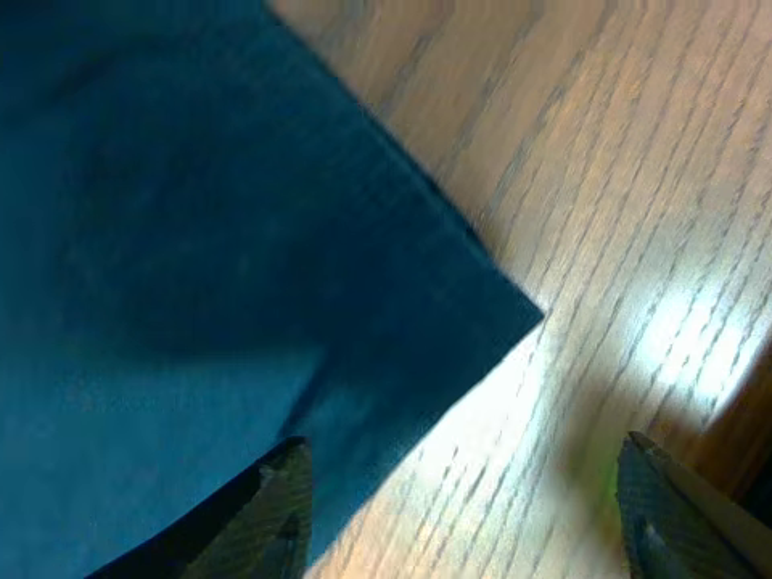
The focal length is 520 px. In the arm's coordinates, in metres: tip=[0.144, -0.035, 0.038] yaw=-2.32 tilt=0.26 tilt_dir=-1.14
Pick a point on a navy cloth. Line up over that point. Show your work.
Navy cloth: pixel (232, 290)
Where the gripper would land: (443, 374)
Offset right in the picture ≈ -0.056 m
Offset up in the picture ≈ 0.025 m
Picture right, in the arm's axes = (cos(yaw), sin(yaw)) = (cos(-2.32), sin(-2.32)) = (-0.681, -0.732)
Picture up, in the arm's axes = (-sin(yaw), cos(yaw)) = (0.732, -0.681)
Move = offset right · picture right + offset up · picture up = -0.056 · (-0.681, -0.732) + 0.025 · (0.732, -0.681) = (0.056, 0.024) m
New position = tip + move = (0.144, -0.035) + (0.056, 0.024) = (0.200, -0.011) m
Distance to move = √(0.056² + 0.024²) = 0.061 m
Lined up before moving (within 0.02 m)? 0.061 ≥ 0.02, so no
